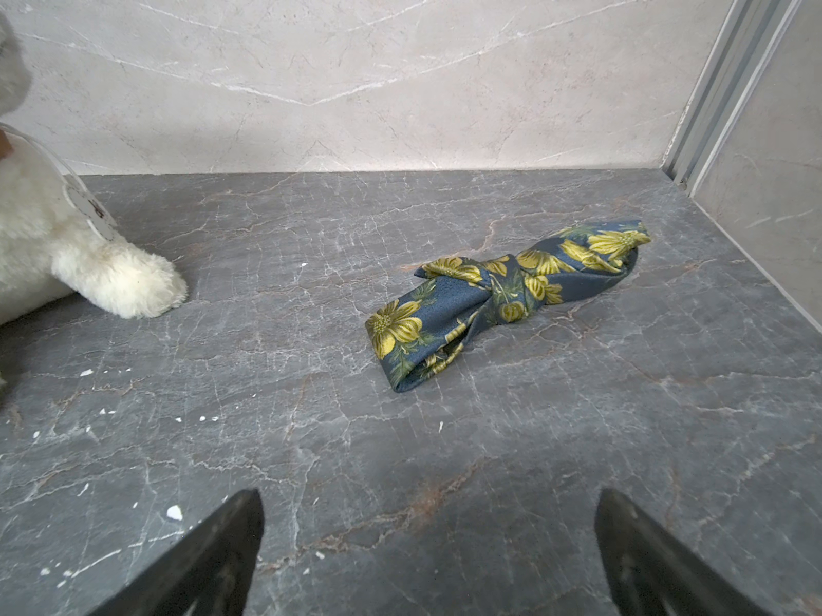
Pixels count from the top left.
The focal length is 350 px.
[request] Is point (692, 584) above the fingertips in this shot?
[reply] No.
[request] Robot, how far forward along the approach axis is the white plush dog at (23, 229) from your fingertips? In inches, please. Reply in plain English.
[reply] The axial distance from the jaws to the white plush dog at (23, 229) is 5 in.
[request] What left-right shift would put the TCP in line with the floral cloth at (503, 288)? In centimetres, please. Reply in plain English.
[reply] I need to move sideways to line up with the floral cloth at (503, 288), and the move is 4 cm right.
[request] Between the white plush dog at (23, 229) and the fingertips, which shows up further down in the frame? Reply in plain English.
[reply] The fingertips are further down in the frame.
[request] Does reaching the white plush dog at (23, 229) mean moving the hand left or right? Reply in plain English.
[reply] Relative to my fingers, the white plush dog at (23, 229) is on my left.
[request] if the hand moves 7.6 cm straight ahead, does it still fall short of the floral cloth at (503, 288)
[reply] yes
